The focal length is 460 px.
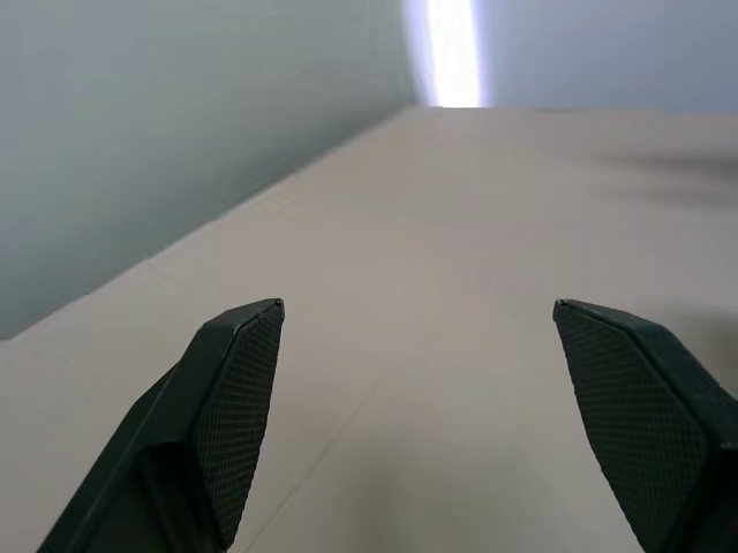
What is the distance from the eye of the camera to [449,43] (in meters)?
0.918

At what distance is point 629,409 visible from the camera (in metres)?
0.073

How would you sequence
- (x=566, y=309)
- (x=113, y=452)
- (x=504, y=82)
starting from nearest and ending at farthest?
(x=113, y=452)
(x=566, y=309)
(x=504, y=82)

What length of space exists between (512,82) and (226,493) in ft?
3.168

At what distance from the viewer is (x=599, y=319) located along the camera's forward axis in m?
0.083

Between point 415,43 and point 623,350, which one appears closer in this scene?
point 623,350

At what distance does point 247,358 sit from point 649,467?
0.215 ft

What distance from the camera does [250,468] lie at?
0.079 metres

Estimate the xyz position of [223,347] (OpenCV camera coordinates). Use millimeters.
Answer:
(-23, 11, 71)

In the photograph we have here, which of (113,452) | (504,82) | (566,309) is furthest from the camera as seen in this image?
(504,82)

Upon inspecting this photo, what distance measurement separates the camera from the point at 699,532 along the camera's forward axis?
60 millimetres

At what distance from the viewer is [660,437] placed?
2.57 inches

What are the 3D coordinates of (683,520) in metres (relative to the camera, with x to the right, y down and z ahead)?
(0.043, 0.033, 0.061)

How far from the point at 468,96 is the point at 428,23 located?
0.555 feet

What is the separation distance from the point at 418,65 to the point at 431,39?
60 millimetres

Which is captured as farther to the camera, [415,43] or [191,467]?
[415,43]

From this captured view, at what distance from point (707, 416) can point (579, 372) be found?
3.4 cm

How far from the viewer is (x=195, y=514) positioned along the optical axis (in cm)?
6.3

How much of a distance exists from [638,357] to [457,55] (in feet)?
3.204

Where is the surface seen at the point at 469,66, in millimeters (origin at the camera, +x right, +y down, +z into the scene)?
(204, -430, 913)

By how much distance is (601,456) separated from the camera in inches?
3.29

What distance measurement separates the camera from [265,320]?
0.286ft
